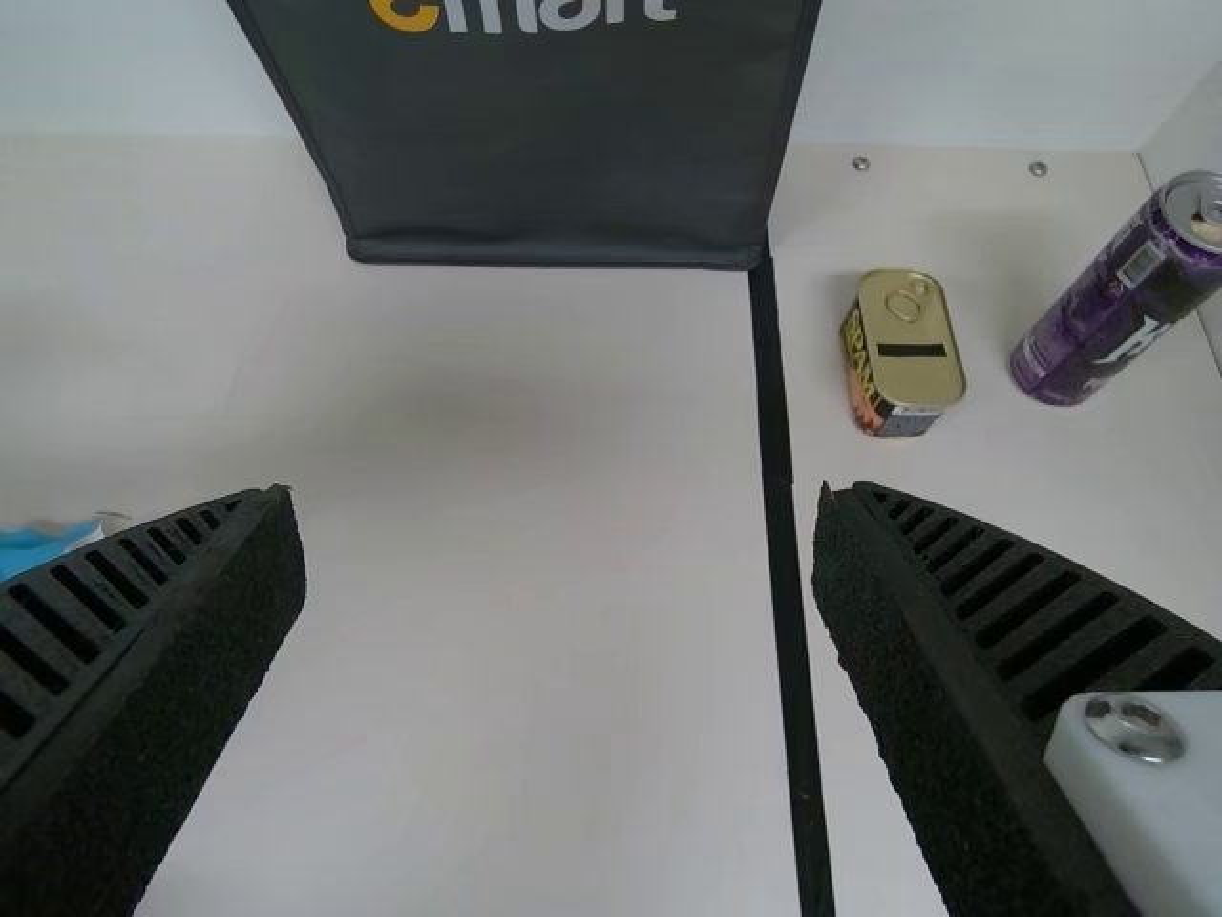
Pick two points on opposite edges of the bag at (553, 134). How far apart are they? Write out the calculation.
True span ~ 29.3 cm
Edge pixels: (302, 134), (787, 134)
Span in the image = 787 - 302 = 485 px
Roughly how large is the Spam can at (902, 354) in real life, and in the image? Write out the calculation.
True span ~ 10.9 cm
Edge pixels: (890, 270), (914, 435)
Span in the image = sqrt((914 - 890)**2 + (435 - 270)**2) = 167 px
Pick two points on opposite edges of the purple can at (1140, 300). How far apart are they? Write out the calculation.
True span ~ 5.4 cm
Edge pixels: (1096, 256), (1167, 327)
Span in the image = sqrt((1167 - 1096)**2 + (327 - 256)**2) = 100 px
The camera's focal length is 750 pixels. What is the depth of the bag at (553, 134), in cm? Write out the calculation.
Depth = focal length * true span / span in the image = 750 * 29.3 / 485 = 45.3 cm
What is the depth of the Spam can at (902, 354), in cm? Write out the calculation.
Depth = focal length * true span / span in the image = 750 * 10.9 / 167 = 49.0 cm
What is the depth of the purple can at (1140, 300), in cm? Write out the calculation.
Depth = focal length * true span / span in the image = 750 * 5.4 / 100 = 40.5 cm
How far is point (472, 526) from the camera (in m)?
0.46
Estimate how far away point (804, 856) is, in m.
0.39
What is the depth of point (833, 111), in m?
0.58
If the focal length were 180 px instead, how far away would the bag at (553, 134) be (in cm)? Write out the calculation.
Depth = focal length * true span / span in the image = 180 * 29.3 / 485 = 10.9 cm
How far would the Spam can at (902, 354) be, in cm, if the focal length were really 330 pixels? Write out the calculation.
Depth = focal length * true span / span in the image = 330 * 10.9 / 167 = 21.5 cm
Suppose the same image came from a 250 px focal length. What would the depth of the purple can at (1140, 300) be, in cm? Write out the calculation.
Depth = focal length * true span / span in the image = 250 * 5.4 / 100 = 13.5 cm
